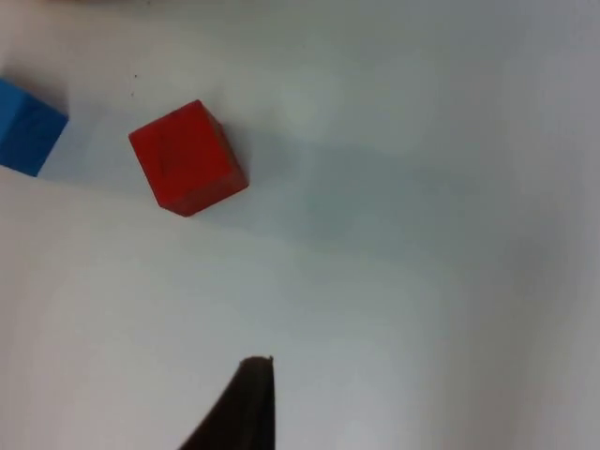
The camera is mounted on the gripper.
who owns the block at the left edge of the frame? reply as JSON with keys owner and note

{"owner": null, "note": "can't tell who owns it from a photo"}

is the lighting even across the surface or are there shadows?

It's uneven, with soft shadows falling across the pale surface.

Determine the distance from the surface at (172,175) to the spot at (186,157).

~1.4 centimeters

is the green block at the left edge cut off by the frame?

The block cut off at the left edge is blue, not green.

